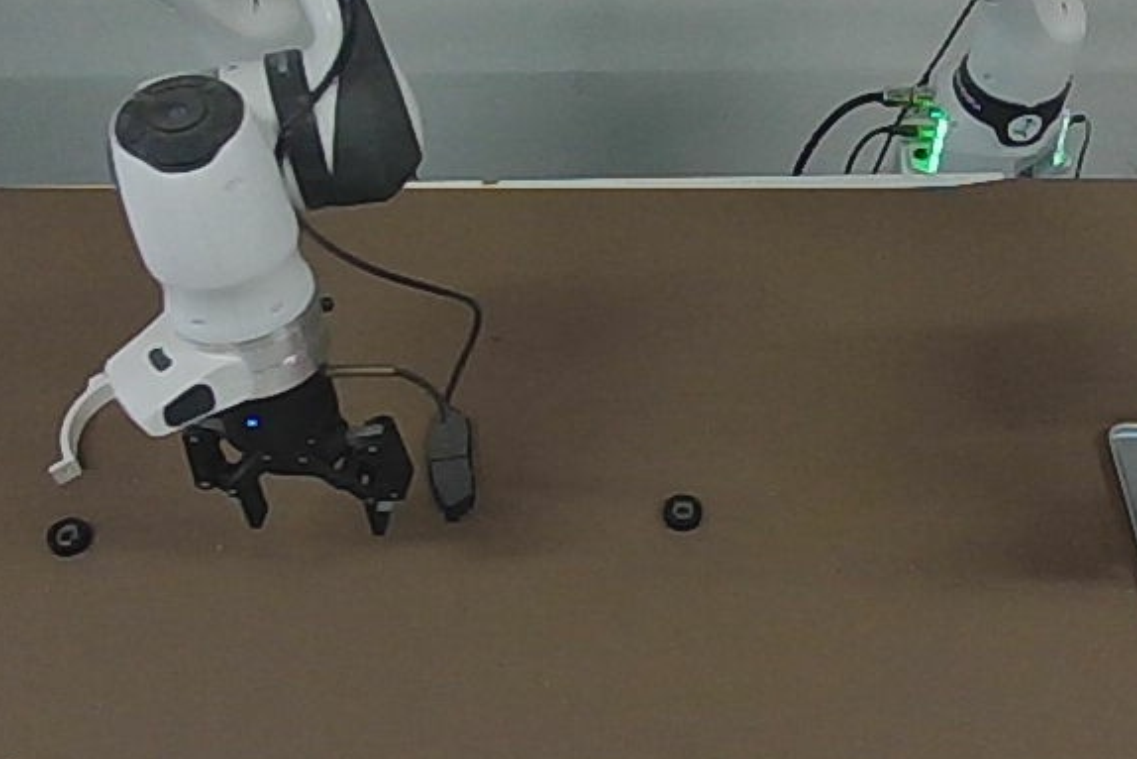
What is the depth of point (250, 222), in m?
0.666
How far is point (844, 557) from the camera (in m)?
0.995
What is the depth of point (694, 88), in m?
1.946
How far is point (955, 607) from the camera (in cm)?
97.0
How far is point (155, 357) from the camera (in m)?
0.726
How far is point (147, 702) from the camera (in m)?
0.910
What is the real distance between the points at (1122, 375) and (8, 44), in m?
1.651
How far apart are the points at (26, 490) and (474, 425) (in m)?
0.374
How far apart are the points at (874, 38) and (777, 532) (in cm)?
112.8
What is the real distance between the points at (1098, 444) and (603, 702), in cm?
48.7
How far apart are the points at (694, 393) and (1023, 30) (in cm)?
51.2
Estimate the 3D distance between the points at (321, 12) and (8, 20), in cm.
130.7
